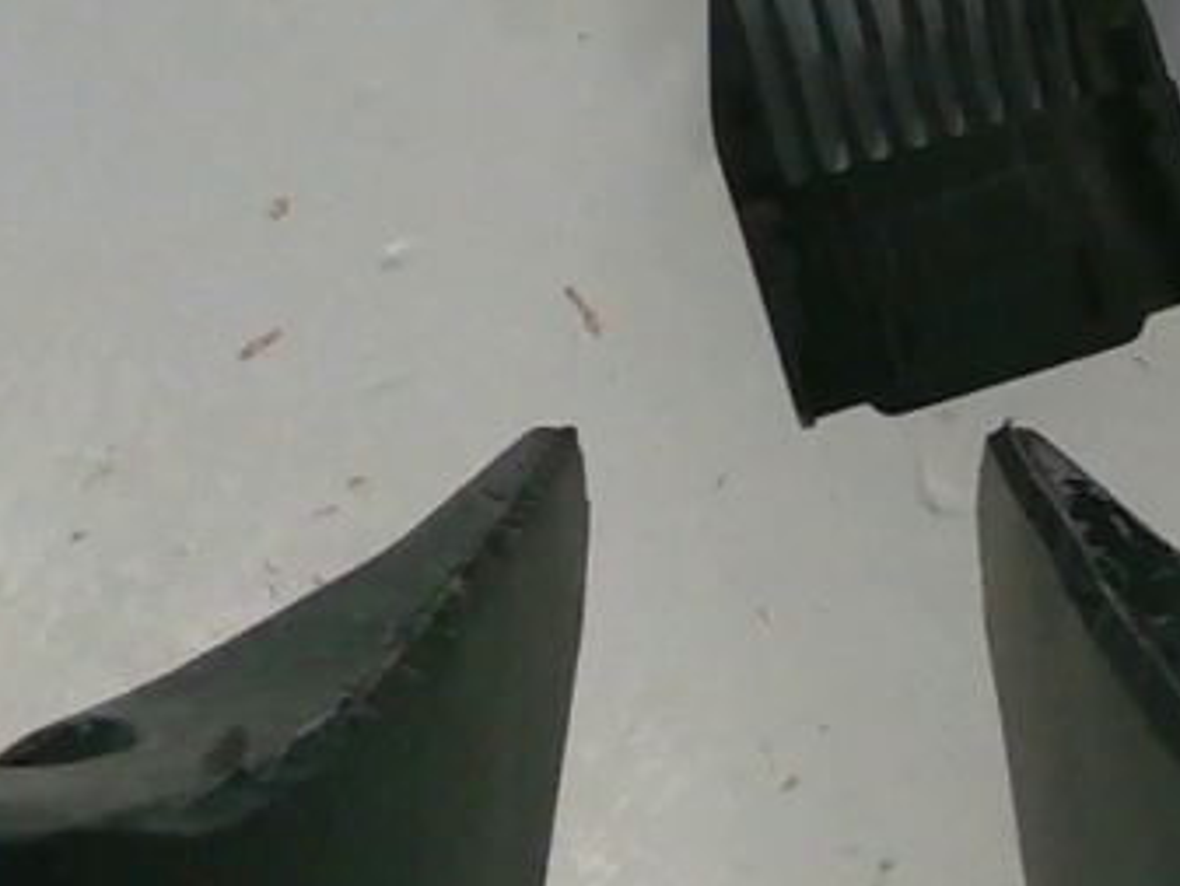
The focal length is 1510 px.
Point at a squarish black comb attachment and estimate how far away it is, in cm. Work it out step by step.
Position in the image: (964, 180)
Opposite edges: (737, 205), (1167, 76)
Size in pixels = sqrt((1167 - 737)^2 + (205 - 76)^2) = 449 px
Real size ≈ 4.9 cm
Distance = focal length * real size / size in pixels = 1510 * 4.9 / 449 = 16.5 cm
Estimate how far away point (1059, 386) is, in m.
0.197
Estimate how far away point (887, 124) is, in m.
0.165
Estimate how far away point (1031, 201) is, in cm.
16.7
